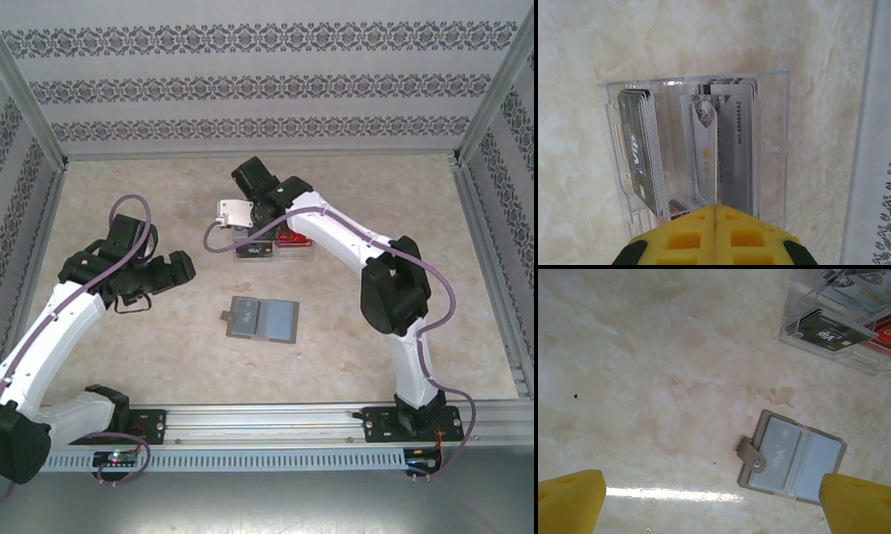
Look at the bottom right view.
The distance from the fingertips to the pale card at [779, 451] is 8.5 inches.
